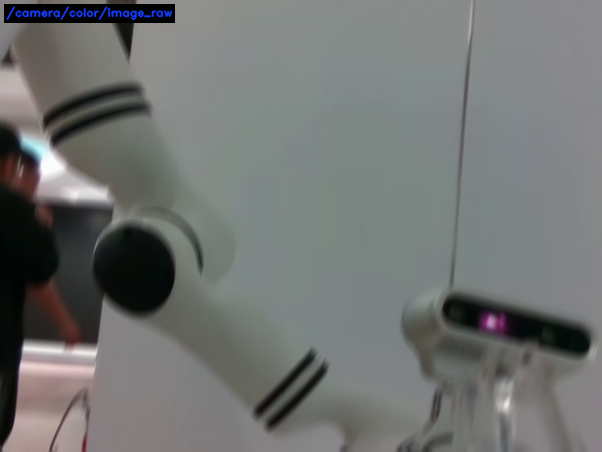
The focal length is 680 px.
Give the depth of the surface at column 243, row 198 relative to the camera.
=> around 73.8 centimeters
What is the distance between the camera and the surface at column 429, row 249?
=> around 72.7 centimeters
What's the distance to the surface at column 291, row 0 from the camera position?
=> around 76.5 centimeters
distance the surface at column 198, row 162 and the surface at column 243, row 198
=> around 6.2 centimeters
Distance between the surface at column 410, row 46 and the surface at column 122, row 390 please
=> around 48.2 centimeters
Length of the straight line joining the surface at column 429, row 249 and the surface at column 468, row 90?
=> around 17.9 centimeters
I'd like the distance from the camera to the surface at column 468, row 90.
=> around 74.3 centimeters
